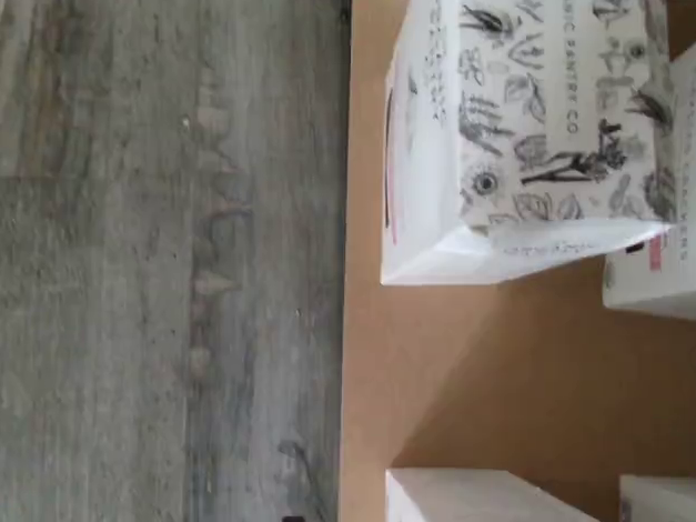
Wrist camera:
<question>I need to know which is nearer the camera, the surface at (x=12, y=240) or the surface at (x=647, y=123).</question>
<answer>Pretty sure it's the surface at (x=647, y=123).</answer>
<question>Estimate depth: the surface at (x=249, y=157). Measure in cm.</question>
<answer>The surface at (x=249, y=157) sits about 44.0 centimetres away.</answer>
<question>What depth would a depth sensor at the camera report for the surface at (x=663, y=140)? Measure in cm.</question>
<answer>Somewhere near 19.1 centimetres.</answer>
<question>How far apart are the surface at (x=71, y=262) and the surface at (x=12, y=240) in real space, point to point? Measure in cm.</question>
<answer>Somewhere around 3.7 centimetres.</answer>
